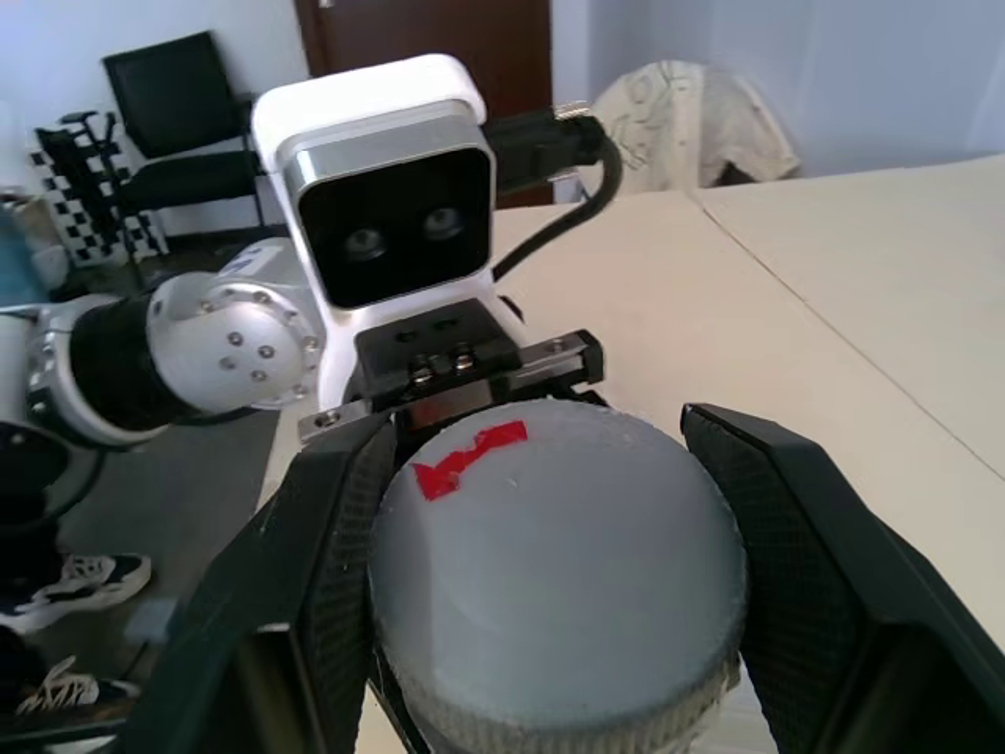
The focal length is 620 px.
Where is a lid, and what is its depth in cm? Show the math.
Location: (553, 589)
Opposite edges: (369, 576), (746, 576)
Span in the image = 746 − 369 = 377 px
Physical span ≈ 4.6 cm
Depth = focal length × physical span ÷ span in the image = 620 × 4.6 ÷ 377 = 7.6 cm
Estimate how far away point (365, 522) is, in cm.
8.0
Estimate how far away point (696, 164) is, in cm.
119.8
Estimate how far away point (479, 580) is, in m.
0.073
